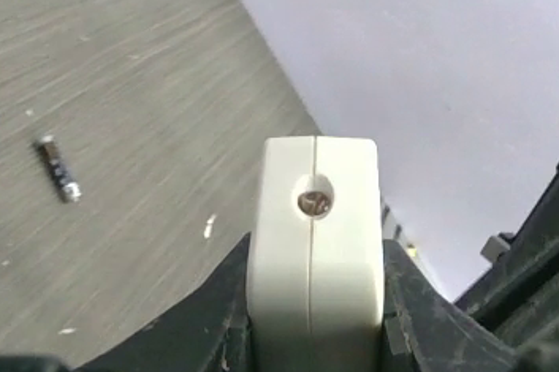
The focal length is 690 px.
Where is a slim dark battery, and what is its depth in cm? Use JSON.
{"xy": [45, 146], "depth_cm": 42.0}
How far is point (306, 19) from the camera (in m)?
0.77
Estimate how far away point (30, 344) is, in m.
0.36
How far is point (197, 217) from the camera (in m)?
0.53
